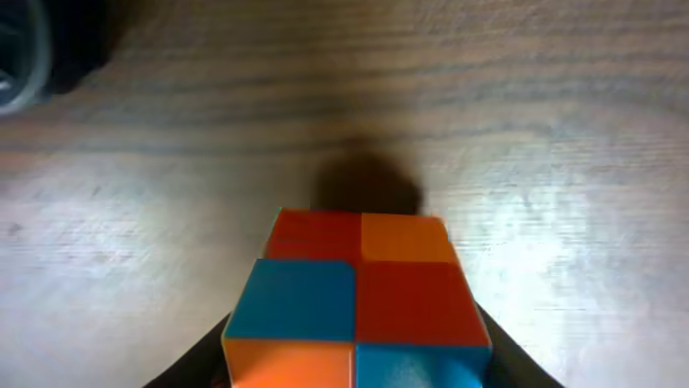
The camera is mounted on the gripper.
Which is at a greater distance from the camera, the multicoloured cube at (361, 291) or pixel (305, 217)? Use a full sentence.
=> Checking the multicoloured cube at (361, 291) against pixel (305, 217), the farther from the camera turns out to be pixel (305, 217).
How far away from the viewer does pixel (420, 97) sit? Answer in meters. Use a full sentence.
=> Along the camera's viewing axis, pixel (420, 97) is 0.098 m out.
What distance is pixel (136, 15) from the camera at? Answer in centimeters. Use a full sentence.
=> Along the camera's viewing axis, pixel (136, 15) is 9.5 cm out.
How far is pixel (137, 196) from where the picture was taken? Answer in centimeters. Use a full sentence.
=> Seen from the camera, pixel (137, 196) lies at a depth of 12.1 cm.
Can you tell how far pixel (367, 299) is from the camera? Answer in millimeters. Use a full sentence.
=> From the viewpoint of this photo, pixel (367, 299) is 70 mm away.
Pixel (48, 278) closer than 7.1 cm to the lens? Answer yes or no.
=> No
